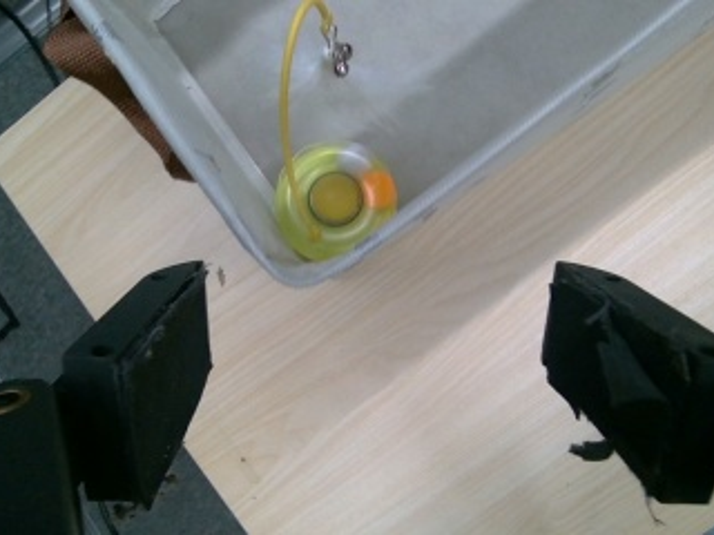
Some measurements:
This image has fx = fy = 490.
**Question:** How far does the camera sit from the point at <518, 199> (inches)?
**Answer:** 15.2 inches

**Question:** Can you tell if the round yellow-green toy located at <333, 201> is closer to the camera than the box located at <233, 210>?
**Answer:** no

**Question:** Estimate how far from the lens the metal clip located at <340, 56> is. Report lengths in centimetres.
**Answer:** 39.0 centimetres

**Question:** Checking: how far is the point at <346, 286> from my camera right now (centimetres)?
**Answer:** 39.2 centimetres

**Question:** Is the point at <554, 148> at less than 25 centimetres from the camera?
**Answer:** no

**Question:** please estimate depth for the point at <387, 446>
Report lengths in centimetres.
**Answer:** 38.9 centimetres

